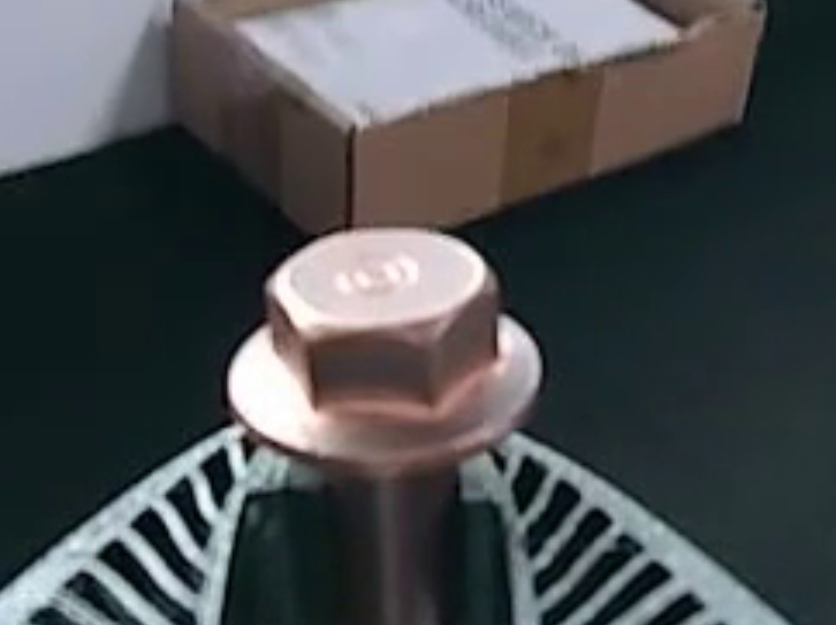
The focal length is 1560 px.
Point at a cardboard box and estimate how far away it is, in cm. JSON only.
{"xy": [481, 153], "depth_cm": 49.8}
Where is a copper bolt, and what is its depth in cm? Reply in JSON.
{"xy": [388, 371], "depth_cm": 11.4}
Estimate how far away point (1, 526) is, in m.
0.352
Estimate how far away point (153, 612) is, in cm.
10.2
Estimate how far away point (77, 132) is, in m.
0.537
